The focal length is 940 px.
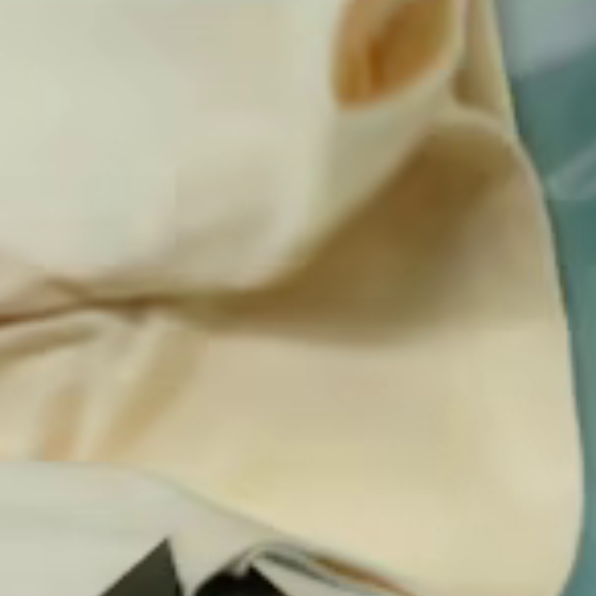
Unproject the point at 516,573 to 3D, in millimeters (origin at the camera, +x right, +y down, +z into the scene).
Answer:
(51, 65, 224)

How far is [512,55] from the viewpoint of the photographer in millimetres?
190

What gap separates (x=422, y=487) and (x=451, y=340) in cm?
4.0

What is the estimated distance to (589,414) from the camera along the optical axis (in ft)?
0.67

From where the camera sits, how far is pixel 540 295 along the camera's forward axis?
20.2 centimetres

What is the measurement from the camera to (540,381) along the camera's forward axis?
20.7 centimetres

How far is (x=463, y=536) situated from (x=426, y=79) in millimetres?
107

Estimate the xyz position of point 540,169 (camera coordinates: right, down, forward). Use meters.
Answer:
(0.047, -0.025, 0.194)

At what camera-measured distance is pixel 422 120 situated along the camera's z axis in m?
0.20

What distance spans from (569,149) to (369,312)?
5.8 cm

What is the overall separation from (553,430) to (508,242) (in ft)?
0.14

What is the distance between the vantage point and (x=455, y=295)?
0.701 ft

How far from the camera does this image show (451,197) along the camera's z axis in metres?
0.21

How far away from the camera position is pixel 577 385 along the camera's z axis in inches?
8.00

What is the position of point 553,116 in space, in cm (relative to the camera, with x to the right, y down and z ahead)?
(4.8, -3.4, 19.0)

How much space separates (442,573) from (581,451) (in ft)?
0.17

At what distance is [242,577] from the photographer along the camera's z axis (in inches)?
6.52

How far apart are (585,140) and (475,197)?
2.4 centimetres
